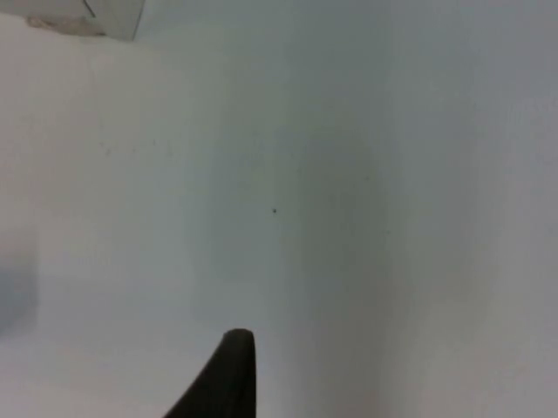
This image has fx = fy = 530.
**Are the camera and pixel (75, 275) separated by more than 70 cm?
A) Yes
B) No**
B

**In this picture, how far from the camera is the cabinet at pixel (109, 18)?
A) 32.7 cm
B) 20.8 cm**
A

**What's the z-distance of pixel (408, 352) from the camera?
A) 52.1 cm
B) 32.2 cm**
B

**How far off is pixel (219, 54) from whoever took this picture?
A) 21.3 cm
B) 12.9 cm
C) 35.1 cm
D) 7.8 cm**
C

